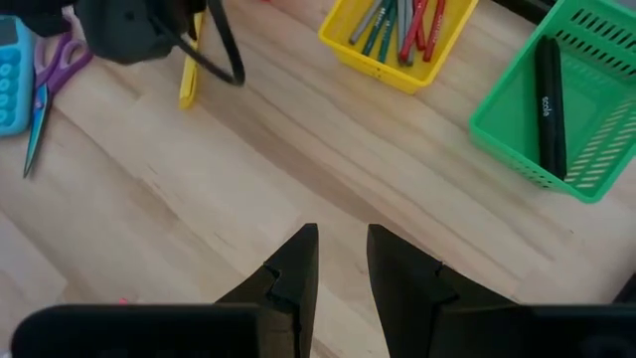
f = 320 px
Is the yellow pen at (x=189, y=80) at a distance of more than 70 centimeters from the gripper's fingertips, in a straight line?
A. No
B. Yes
A. No
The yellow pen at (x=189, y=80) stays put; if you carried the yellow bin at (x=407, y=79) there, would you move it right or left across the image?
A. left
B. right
A. left
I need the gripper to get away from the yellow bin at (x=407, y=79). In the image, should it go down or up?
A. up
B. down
B. down
